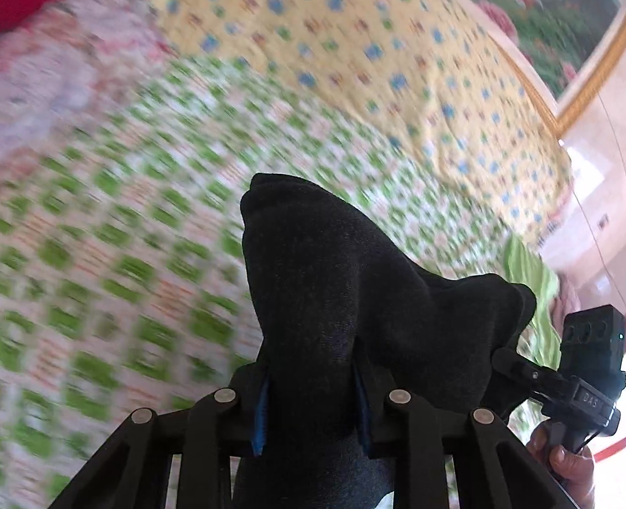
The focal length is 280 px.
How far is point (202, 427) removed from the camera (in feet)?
0.20

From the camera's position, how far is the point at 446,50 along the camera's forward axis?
1.362 feet

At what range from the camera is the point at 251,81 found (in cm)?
46.3

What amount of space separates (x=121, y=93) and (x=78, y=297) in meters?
0.34

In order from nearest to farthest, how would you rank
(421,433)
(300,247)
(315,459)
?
(421,433), (315,459), (300,247)

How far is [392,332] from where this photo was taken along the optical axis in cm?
12.4

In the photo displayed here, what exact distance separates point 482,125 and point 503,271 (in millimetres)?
388

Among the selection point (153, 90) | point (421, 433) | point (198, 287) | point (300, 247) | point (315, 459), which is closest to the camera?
point (421, 433)

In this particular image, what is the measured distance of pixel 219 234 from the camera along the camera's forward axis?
28.3 centimetres

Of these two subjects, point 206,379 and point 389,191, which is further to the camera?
point 389,191

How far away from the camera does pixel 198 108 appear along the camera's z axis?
1.330ft

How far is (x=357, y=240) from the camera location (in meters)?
0.13

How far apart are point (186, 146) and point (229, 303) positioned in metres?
0.23

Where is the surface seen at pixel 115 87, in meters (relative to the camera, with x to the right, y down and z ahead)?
(-0.307, -0.266, 0.297)

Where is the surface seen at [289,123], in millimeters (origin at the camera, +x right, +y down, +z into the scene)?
(-41, -235, 461)

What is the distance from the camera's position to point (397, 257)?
13.9 cm

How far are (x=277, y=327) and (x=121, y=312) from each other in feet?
0.52

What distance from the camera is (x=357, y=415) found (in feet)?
0.28

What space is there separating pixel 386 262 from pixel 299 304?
0.05m

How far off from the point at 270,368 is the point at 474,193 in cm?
76.0

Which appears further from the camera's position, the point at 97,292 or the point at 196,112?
the point at 196,112

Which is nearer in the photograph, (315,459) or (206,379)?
(315,459)

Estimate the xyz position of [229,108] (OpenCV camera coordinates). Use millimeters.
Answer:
(-144, -256, 427)
